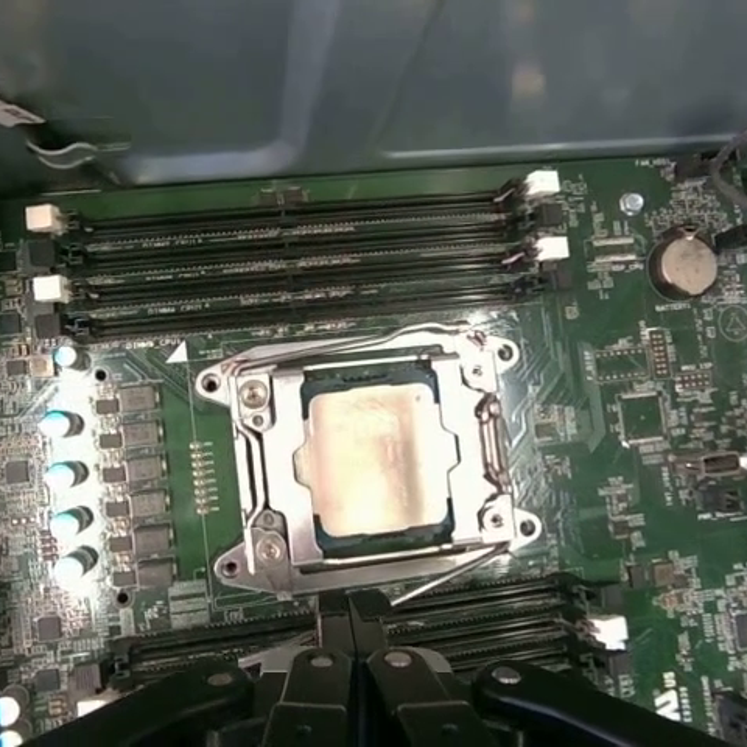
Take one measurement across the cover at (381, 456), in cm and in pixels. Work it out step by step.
Physical size ≈ 8.2 cm
Edges: (239, 474), (503, 441)
Size in the image = sqrt((503 - 239)^2 + (474 - 441)^2) = 266 px
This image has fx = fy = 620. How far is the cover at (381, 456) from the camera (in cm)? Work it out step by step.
Distance from the camera = focal length * physical size / size in the image = 620 * 8.2 / 266 = 19.1 cm
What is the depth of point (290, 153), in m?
0.186
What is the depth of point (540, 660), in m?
0.189
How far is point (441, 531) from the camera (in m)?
0.187
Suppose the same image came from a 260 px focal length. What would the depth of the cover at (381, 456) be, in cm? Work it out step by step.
Distance from the camera = focal length * physical size / size in the image = 260 * 8.2 / 266 = 8.0 cm
